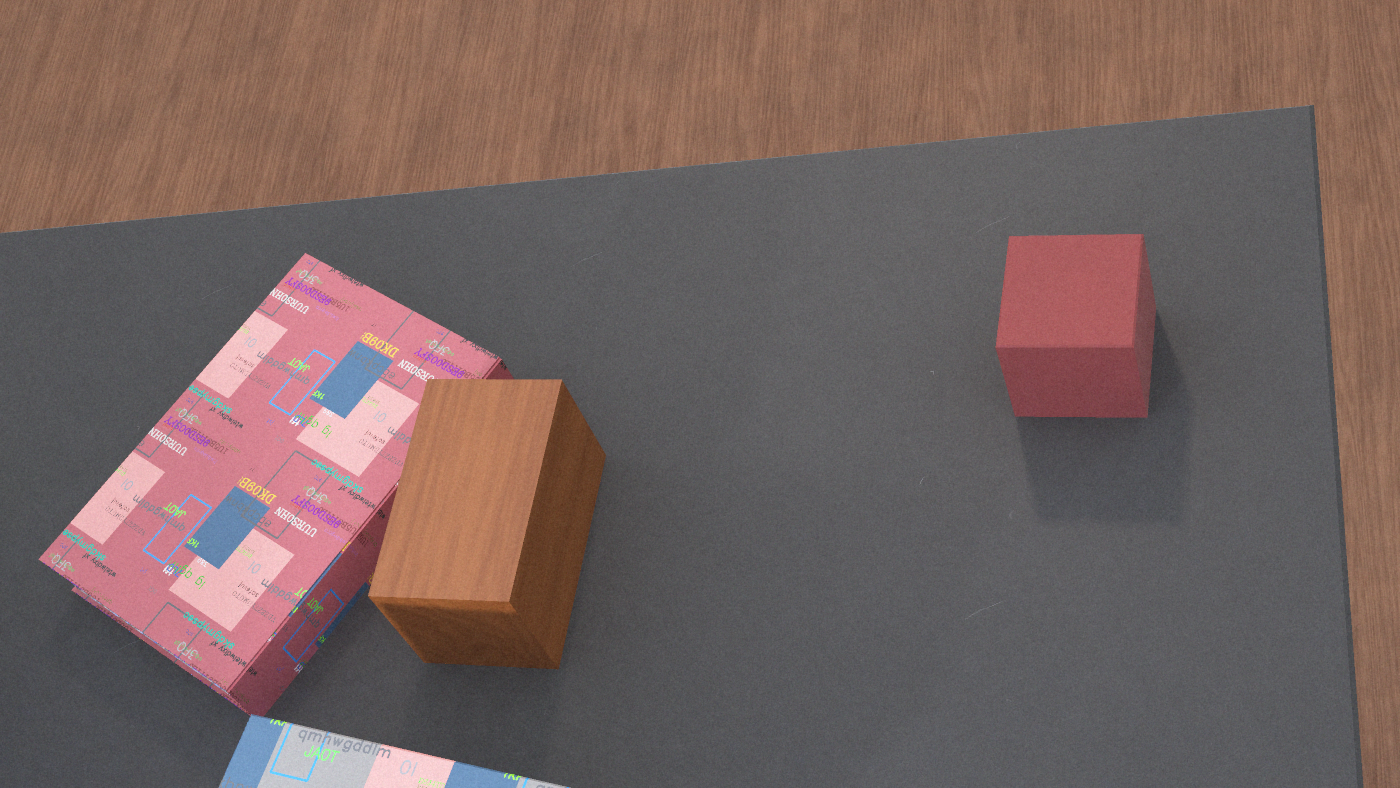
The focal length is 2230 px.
depth at the block at <490, 523> (centimetres): 84.6
range delta point <557, 7> minus the book at <266, 485> (centimetres): 123.9
point <329, 329> camera distance (centimetres): 95.8
point-to-point distance the block at <490, 523>–the book at <266, 485> (centimetres): 12.6
